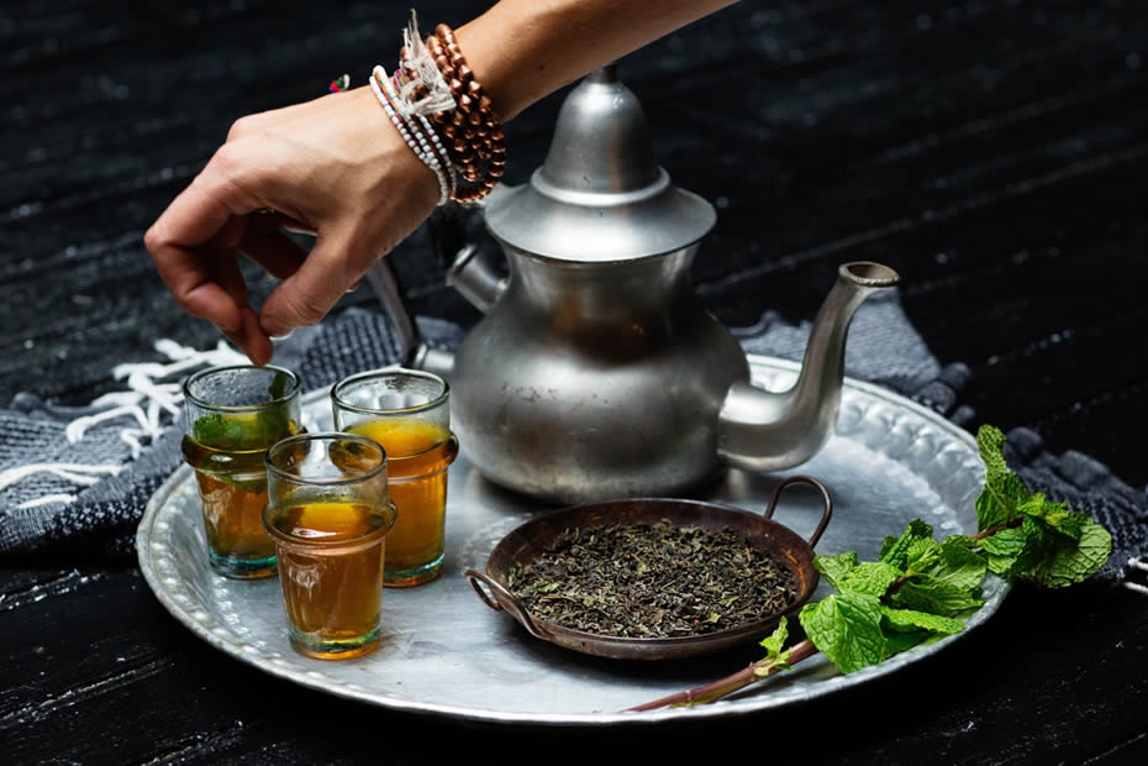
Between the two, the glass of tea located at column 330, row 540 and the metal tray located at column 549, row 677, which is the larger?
metal tray
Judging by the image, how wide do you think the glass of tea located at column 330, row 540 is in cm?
4.6
